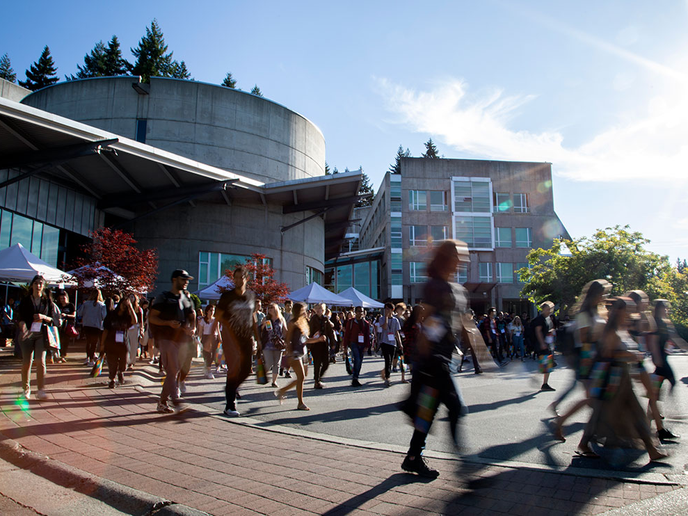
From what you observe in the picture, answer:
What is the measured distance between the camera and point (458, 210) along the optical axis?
152ft

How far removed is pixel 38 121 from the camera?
686 inches

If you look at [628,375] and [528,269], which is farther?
[528,269]

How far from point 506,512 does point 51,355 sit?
43.1 ft

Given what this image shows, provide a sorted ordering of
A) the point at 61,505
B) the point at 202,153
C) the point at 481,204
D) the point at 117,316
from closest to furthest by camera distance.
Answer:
the point at 61,505 → the point at 117,316 → the point at 202,153 → the point at 481,204

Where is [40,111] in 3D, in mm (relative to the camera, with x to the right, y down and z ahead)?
(-10572, -5115, 17589)

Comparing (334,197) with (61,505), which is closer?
(61,505)

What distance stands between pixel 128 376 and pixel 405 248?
3625 cm

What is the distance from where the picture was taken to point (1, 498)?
3.73 m

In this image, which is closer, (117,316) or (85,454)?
(85,454)

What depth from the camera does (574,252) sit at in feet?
97.4

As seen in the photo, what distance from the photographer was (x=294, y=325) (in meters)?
7.87

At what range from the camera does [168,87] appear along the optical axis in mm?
29862

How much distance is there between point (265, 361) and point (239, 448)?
4.74 m

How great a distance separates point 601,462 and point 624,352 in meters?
1.06

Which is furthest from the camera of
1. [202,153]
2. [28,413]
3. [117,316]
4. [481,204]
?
[481,204]

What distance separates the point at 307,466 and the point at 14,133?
18393 mm

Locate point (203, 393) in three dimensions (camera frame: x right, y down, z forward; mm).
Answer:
(-2593, 2504, 9200)

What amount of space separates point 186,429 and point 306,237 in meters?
27.6

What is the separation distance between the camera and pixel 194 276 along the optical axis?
2844 cm

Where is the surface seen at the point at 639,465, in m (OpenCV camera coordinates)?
(2.70, 1.90, 4.37)

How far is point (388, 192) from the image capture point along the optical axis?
46738mm

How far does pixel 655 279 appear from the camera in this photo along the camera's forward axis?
27918 millimetres
